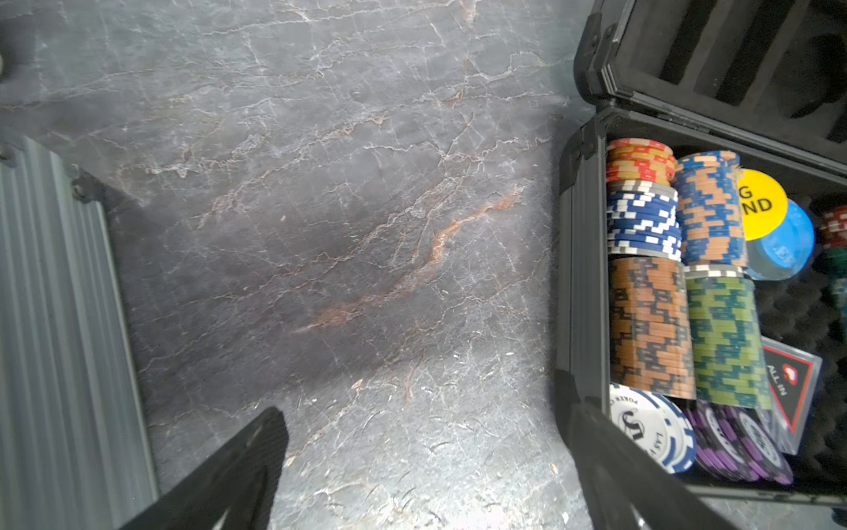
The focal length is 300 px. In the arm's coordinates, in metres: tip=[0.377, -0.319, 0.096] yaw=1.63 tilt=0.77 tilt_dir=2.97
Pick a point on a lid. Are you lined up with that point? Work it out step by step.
Lid: pixel (739, 69)
Going straight down, the gripper lands at: (397, 390)
Gap right in the image: about 0.232 m
Gap up in the image: about 0.201 m
Image right, in the arm's axes = (cos(yaw), sin(yaw)) = (cos(1.63), sin(1.63)) = (-0.059, 0.998)
Image up, in the arm's axes = (-sin(yaw), cos(yaw)) = (-0.998, -0.059)
Move = gap right * image right + gap up * image up = 0.232 * (-0.059, 0.998) + 0.201 * (-0.998, -0.059) = (-0.214, 0.220) m
New position = tip + move = (0.377, -0.319) + (-0.214, 0.220) = (0.163, -0.099) m
Distance to move = sqrt((-0.214)^2 + 0.220^2) = 0.307 m
Lined up (within 0.02 m)? 0.307 >= 0.02, so no
